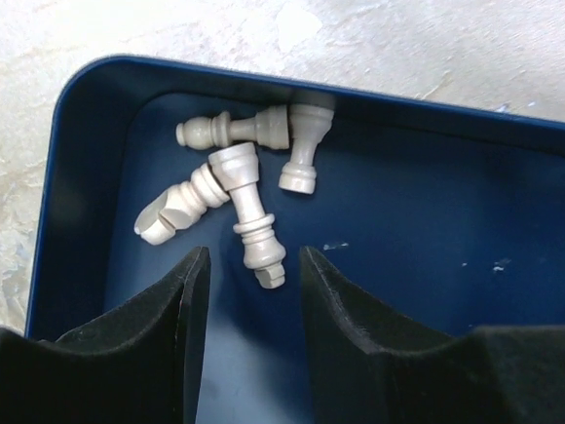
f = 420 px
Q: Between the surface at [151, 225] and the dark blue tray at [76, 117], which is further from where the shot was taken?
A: The surface at [151, 225] is farther.
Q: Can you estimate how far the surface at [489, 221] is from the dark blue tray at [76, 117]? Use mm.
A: They're about 150 millimetres apart.
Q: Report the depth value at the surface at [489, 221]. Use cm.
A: It's 16.6 centimetres away.
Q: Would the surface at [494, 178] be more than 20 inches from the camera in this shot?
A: No
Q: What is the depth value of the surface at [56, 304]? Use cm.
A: Depth: 13.1 centimetres.
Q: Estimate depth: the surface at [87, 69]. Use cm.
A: The depth is 10.9 centimetres.
